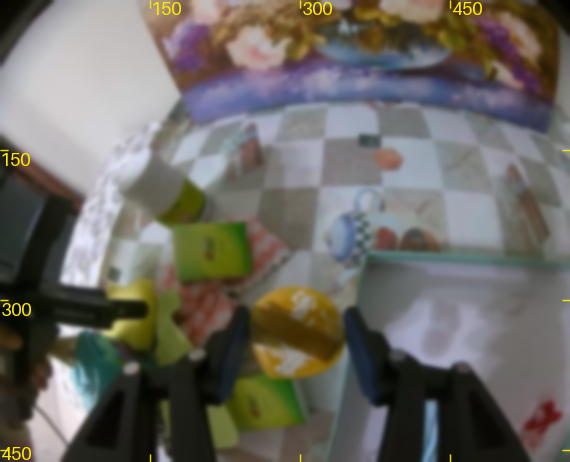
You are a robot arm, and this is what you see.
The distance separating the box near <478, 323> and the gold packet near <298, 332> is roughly fifteen centimetres.
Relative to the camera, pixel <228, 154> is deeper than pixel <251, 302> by nine centimetres.
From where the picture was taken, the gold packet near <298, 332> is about eleven centimetres away.
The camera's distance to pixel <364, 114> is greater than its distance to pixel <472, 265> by eleven centimetres.
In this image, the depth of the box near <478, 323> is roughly twelve centimetres.
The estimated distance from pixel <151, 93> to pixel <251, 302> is fifty-one centimetres.
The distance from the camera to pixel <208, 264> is seventeen centimetres.
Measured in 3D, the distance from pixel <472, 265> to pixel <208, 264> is twenty-one centimetres.
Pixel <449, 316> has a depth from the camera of fourteen centimetres.
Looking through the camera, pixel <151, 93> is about thirty-nine centimetres away.
